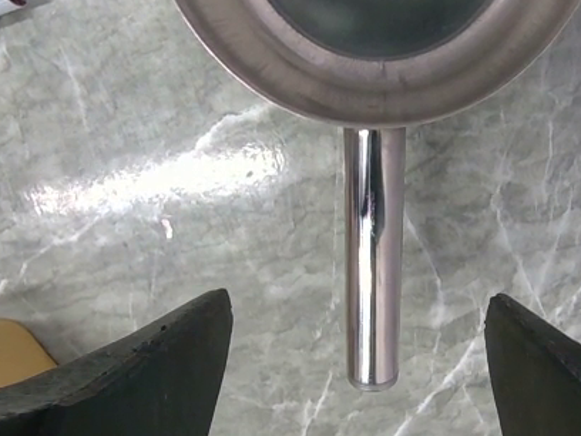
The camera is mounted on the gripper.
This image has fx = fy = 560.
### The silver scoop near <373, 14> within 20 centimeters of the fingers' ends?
yes

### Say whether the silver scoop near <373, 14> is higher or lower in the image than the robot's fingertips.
higher

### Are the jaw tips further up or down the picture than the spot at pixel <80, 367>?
up

